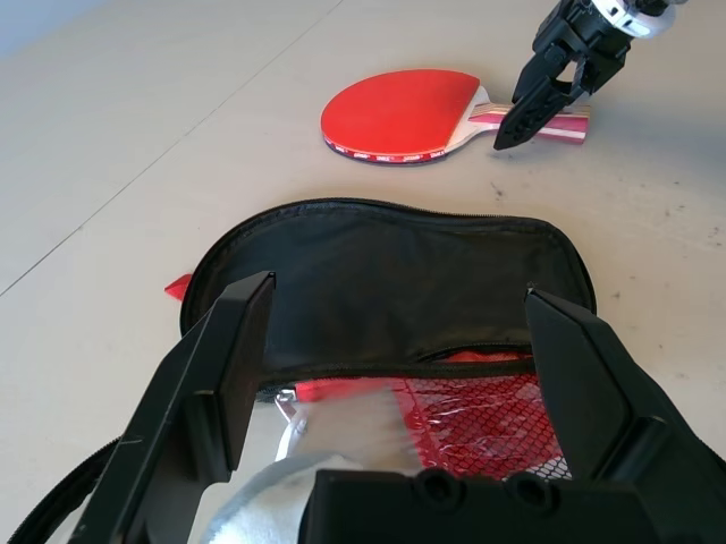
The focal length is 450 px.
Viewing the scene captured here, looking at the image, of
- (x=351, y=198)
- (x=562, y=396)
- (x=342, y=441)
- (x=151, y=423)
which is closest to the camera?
(x=151, y=423)

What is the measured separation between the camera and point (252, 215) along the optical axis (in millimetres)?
381

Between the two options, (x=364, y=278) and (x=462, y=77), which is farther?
(x=462, y=77)

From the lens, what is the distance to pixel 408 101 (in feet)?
1.435

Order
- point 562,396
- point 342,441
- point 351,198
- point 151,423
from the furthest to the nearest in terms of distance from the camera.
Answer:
1. point 351,198
2. point 342,441
3. point 562,396
4. point 151,423

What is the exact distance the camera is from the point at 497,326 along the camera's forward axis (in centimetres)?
27.0

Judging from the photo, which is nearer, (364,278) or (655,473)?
(655,473)

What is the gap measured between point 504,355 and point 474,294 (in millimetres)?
48

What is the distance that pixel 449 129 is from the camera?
39.7 centimetres

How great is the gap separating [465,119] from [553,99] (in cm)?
8.5

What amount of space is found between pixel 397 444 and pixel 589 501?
194 mm

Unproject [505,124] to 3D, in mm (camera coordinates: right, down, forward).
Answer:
(114, -121, 358)

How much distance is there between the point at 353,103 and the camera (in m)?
0.454

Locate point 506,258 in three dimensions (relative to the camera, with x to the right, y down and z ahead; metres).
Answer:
(0.096, -0.011, 0.299)

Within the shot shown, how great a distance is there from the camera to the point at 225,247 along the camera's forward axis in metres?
0.335

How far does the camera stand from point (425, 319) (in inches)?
11.21

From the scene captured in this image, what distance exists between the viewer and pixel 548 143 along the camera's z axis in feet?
1.274

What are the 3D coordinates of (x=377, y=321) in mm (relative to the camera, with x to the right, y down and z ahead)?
(9, 30, 289)

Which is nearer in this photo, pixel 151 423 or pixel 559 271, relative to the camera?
pixel 151 423

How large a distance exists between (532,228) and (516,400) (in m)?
0.123

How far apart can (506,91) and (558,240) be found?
0.218 metres

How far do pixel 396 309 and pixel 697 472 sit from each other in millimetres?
225

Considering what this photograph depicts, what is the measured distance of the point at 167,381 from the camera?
8.1 centimetres
